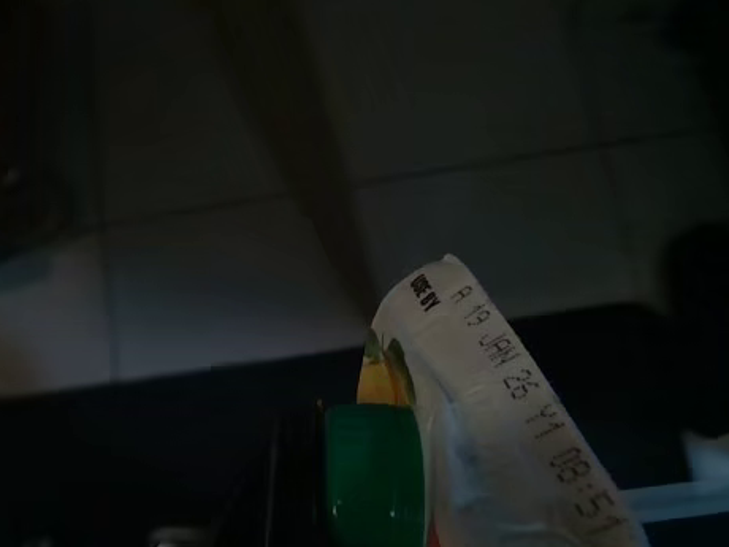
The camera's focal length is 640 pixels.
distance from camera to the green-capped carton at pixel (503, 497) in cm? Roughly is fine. 7 centimetres
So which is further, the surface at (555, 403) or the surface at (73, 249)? The surface at (73, 249)
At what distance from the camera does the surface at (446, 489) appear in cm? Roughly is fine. 8 centimetres
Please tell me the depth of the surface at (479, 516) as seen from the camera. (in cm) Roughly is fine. 7 centimetres
